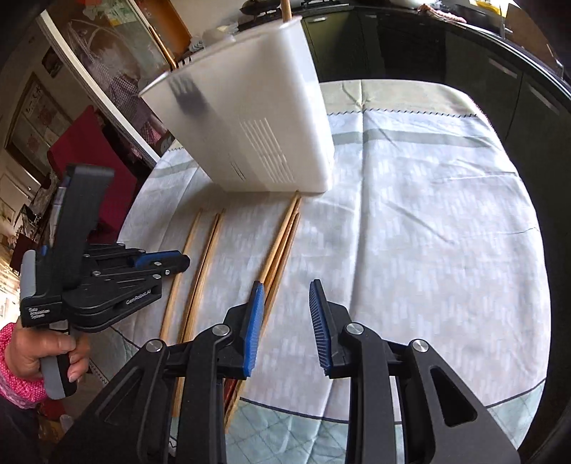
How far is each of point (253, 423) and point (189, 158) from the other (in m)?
0.384

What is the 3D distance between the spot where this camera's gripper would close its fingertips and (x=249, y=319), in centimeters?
4.4

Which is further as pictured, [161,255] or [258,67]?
[161,255]

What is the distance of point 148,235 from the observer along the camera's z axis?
0.928ft

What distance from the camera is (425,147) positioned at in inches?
7.78

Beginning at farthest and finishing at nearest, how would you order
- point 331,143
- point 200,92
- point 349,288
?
point 331,143 → point 349,288 → point 200,92

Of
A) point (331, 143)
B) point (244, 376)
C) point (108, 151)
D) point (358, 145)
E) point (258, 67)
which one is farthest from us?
point (108, 151)

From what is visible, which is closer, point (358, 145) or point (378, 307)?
point (378, 307)

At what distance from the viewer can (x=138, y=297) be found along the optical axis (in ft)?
0.417

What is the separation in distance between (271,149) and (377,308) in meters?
0.151

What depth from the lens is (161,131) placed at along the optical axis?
102.7 cm

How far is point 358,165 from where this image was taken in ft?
0.705

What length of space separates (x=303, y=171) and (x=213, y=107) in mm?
94

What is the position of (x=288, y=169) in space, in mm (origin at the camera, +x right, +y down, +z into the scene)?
(4, -59, 189)

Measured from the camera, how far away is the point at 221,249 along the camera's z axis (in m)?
0.222

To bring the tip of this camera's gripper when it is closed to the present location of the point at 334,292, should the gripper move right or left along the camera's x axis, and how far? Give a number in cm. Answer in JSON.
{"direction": "right", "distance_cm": 3.9}

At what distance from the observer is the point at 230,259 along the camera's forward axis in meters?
0.213

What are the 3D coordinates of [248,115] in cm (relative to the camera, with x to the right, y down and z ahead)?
(-2.5, -8.7, 14.1)

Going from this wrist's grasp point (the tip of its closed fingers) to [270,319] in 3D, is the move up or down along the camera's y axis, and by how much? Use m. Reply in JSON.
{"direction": "down", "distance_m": 0.032}

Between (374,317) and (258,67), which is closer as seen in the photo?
(258,67)

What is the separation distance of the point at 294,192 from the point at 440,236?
0.489 feet

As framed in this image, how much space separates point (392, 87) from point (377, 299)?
1.109 feet

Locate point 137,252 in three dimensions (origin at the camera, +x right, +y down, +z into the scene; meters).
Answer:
(-0.146, 0.017, 0.186)

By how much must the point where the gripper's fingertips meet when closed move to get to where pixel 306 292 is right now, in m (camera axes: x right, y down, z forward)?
(0.017, 0.009, 0.044)

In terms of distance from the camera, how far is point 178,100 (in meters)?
0.134

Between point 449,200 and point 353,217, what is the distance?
9.9 cm

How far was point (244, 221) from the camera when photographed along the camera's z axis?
22.9cm
